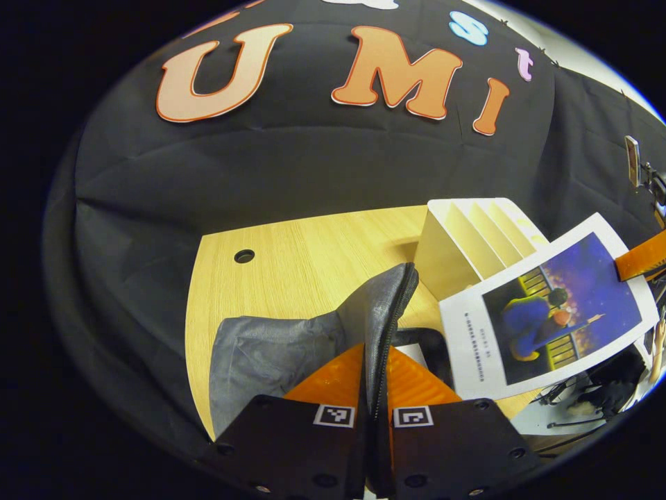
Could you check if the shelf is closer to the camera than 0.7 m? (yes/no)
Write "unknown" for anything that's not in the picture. Yes
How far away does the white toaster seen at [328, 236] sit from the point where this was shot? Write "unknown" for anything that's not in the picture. unknown
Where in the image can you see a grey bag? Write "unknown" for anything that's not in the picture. [290, 347]
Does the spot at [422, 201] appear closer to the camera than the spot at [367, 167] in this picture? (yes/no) No
